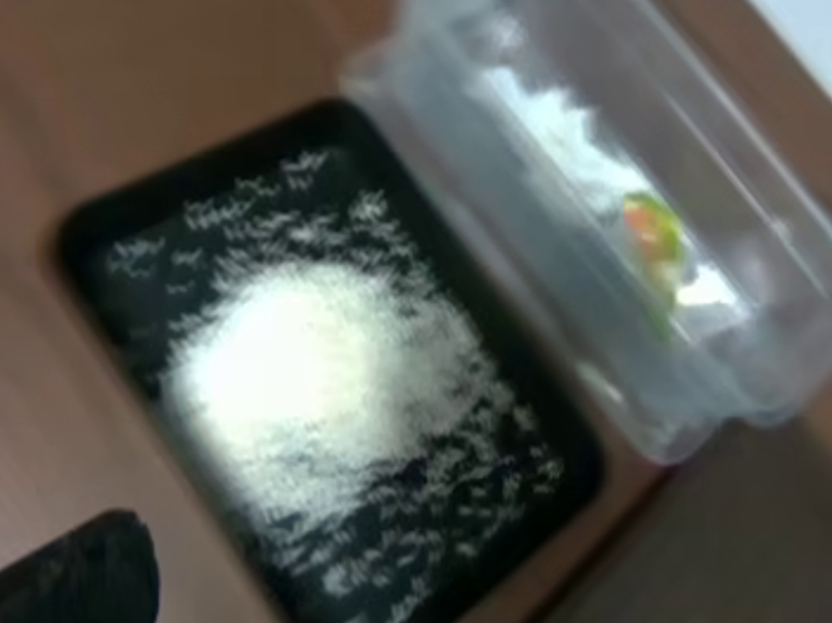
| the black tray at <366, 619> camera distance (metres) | 0.39 |
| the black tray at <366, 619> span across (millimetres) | 197 |
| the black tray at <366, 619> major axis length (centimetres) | 29 |
